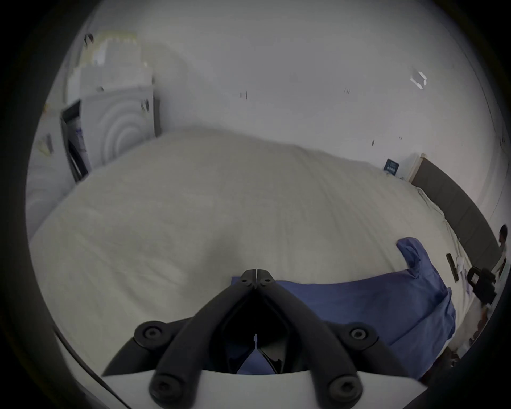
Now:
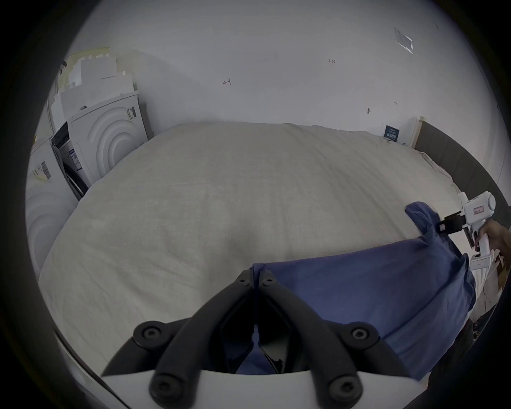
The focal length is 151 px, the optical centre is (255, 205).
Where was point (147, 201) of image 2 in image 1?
[149, 201]
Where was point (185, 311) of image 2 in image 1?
hidden
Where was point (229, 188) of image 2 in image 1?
[236, 203]
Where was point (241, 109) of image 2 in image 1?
[252, 122]
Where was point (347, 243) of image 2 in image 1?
[343, 271]
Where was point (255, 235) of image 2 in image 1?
[260, 255]
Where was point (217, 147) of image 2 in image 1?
[226, 159]
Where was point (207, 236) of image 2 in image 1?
[212, 249]
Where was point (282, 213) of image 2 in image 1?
[286, 236]
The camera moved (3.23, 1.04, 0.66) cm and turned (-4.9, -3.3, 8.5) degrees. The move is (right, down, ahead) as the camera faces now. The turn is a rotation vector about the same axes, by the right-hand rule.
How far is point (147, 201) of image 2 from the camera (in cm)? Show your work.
Match in image 1: (149, 201)
Lens distortion: too large to triangulate
Depth ≈ 30.1 cm
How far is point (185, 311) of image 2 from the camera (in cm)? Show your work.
Match in image 1: hidden, so can't triangulate
Depth ≈ 15.2 cm
